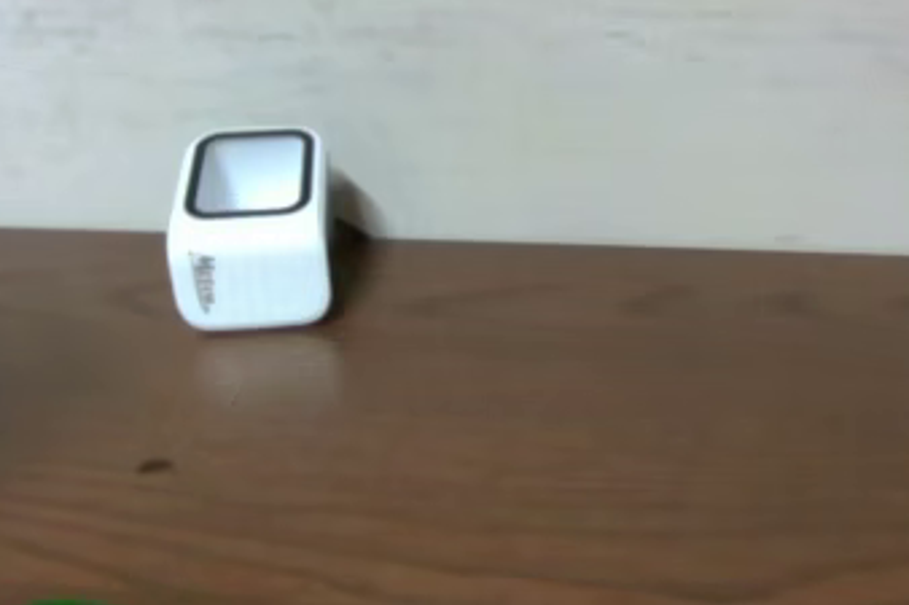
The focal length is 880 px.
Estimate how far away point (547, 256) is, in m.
0.60
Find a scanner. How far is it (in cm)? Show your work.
Location: (259, 229)
Opposite edges: (167, 232), (328, 226)
Apparent size = √((328 − 167)² + (232 − 226)²) = 161 px
True size ≈ 8.8 cm
Distance from the camera = focal length × true size ÷ apparent size = 880 × 8.8 ÷ 161 = 48.1 cm
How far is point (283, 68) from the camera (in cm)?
57.3
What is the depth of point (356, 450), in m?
0.41
